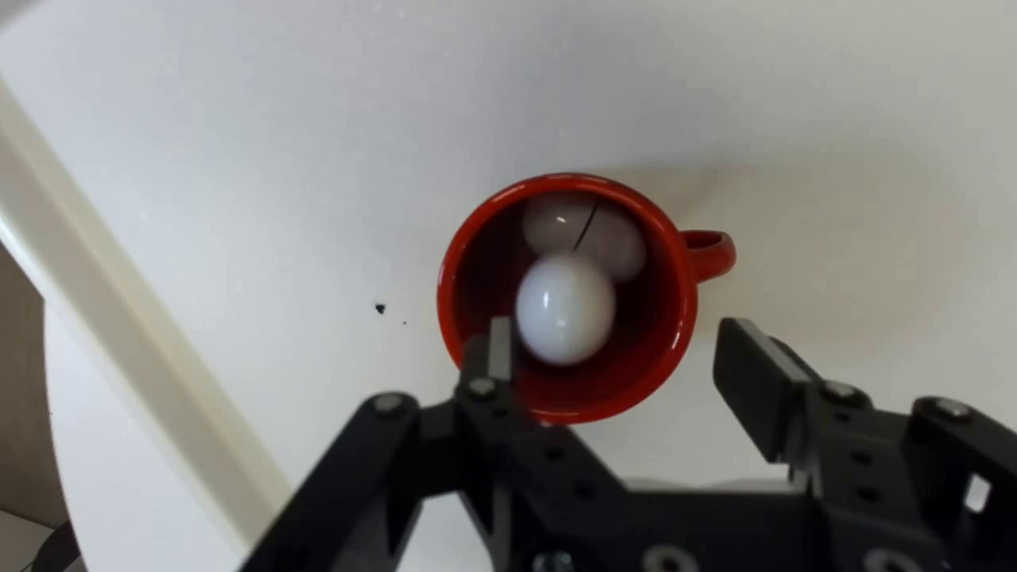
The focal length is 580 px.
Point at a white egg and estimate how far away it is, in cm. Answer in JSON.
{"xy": [566, 291], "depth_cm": 22.3}
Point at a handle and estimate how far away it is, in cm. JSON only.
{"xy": [711, 245], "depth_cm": 22.5}
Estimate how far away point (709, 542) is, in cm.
8.6
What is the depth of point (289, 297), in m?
0.297
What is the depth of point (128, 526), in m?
0.350
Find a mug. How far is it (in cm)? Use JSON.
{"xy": [584, 392], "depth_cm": 22.4}
